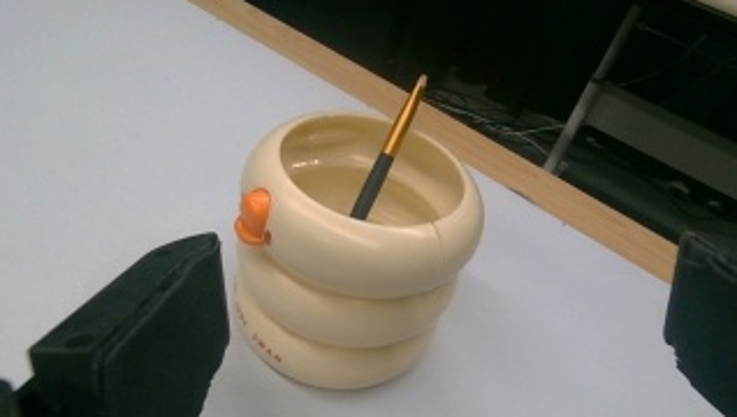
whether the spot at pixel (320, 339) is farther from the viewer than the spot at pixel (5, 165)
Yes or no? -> No.
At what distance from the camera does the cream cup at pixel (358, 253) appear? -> 179 millimeters.
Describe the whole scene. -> A cream, rounded container with an orange beak-like piece on its side stands on a pale table, with a dark and gold stick-like object leaning inside it. Two black gripper fingers come in from the left and right edges. Behind the wooden table edge, the background is dark, with some cables and a metal bar.
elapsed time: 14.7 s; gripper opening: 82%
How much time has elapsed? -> 14.7 s
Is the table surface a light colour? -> Yes, the table surface is a pale grey or white.
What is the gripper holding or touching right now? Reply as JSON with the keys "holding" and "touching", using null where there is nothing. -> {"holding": null, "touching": null}
